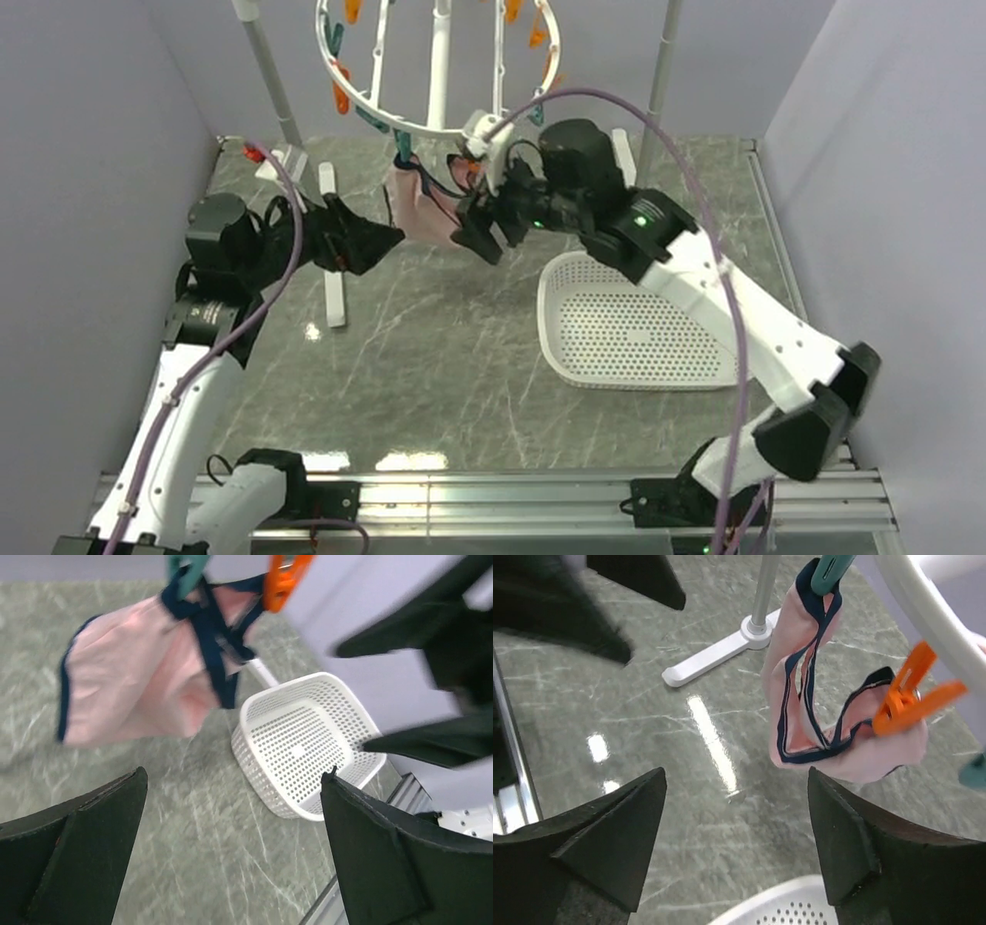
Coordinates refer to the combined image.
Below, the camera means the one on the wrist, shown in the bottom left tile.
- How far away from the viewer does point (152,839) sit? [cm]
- 41.3 cm.
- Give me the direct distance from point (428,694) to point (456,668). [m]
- 0.605 m.
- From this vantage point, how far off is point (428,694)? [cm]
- 74.0 cm.
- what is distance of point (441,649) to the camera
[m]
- 0.227 m.
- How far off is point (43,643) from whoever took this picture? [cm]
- 45.7 cm.
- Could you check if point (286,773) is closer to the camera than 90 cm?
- Yes.
